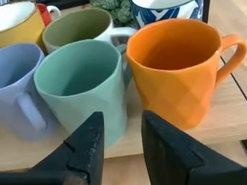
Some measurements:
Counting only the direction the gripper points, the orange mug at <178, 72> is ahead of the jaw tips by ninety-four millimetres.
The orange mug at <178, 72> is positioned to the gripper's right.
